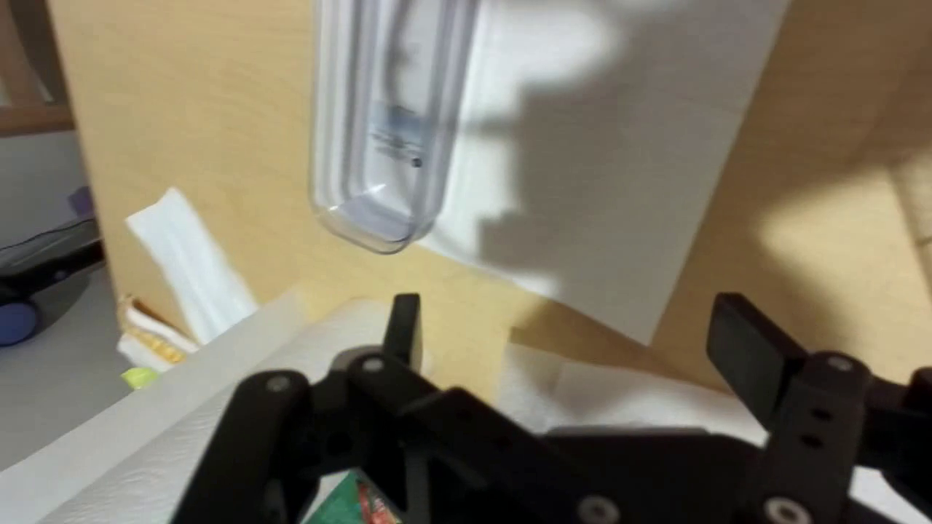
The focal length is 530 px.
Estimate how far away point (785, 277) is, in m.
0.299
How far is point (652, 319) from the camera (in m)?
0.342
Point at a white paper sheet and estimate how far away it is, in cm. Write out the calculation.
Position in the image: (613, 81)
Edges: (469, 73), (718, 173)
Apparent size = sqrt((718 - 469)^2 + (173 - 73)^2) = 268 px
Actual size: about 15.8 cm
Depth = focal length * actual size / apparent size = 530 * 15.8 / 268 = 31.2 cm
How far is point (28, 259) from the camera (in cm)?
105.4
